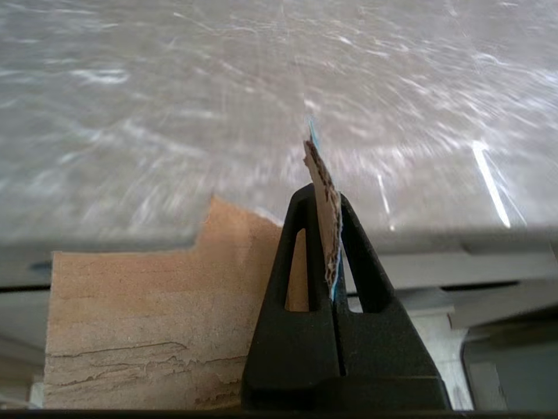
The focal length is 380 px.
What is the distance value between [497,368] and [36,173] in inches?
45.15

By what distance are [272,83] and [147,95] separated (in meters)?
0.111

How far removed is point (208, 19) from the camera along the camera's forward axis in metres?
0.372

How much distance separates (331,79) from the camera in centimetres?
37.1

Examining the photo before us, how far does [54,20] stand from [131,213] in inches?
7.88

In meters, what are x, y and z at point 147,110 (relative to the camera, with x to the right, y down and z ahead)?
(-0.105, -0.079, 0.303)

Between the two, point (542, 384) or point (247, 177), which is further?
point (542, 384)

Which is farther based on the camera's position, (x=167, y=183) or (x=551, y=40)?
(x=551, y=40)

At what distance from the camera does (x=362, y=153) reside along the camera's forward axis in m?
0.333

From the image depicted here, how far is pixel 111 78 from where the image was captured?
1.017 ft

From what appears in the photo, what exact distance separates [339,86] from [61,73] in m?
0.240

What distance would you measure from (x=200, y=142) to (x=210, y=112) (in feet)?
0.110

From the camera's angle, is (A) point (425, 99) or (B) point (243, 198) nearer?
(B) point (243, 198)

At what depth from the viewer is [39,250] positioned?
0.244 meters

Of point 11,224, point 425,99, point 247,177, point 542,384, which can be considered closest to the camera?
point 11,224

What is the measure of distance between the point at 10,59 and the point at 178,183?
168mm

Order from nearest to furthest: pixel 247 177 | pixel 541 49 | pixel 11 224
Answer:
1. pixel 11 224
2. pixel 247 177
3. pixel 541 49

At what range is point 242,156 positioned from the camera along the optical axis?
11.91 inches

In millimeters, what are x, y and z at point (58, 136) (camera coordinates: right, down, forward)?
(-159, -52, 274)

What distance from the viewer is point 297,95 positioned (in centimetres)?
34.9

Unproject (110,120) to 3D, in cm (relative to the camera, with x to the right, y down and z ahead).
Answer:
(-12.9, -6.7, 29.0)

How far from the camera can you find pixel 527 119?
0.407 meters

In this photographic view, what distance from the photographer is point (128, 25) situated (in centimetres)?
34.3
